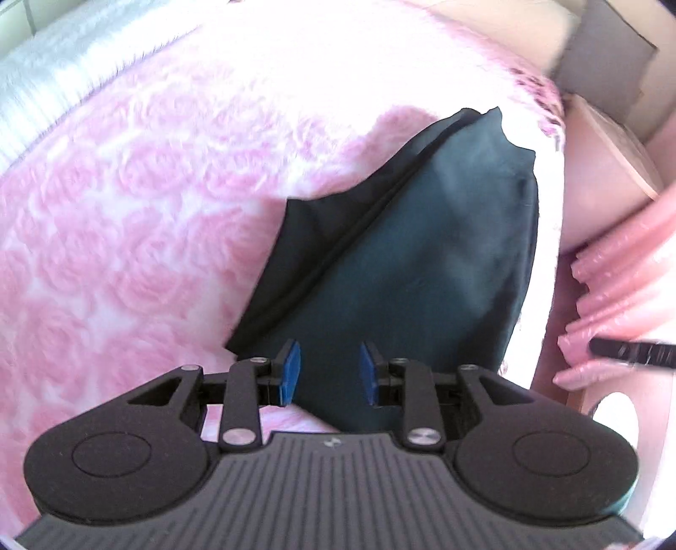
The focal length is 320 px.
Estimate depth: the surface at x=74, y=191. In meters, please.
0.321m
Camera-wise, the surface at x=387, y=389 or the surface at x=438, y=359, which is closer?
the surface at x=387, y=389
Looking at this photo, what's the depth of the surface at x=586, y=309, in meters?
0.917m
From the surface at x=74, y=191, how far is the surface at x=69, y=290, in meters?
0.157m
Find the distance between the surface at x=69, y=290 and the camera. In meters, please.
0.264m
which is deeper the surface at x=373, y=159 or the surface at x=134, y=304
the surface at x=373, y=159
